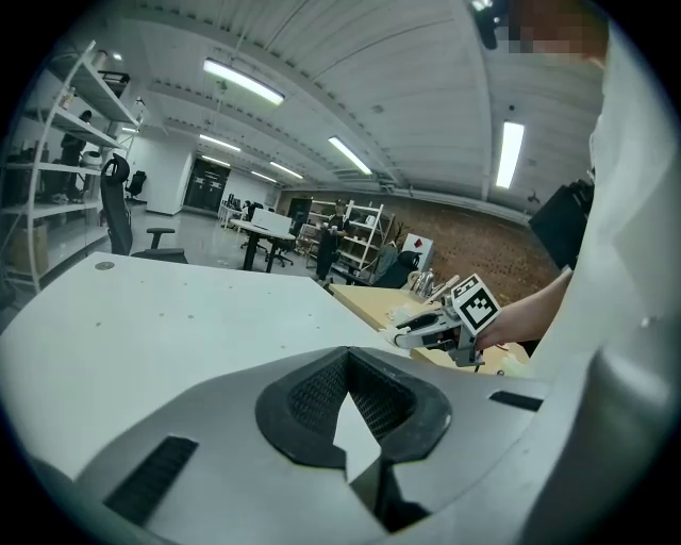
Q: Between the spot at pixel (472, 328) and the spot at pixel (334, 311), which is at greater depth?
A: spot at pixel (334, 311)
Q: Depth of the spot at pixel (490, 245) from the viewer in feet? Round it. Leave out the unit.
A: 8
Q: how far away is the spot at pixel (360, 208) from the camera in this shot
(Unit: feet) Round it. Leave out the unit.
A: 13
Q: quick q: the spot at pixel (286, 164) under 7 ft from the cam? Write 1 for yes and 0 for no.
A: 0
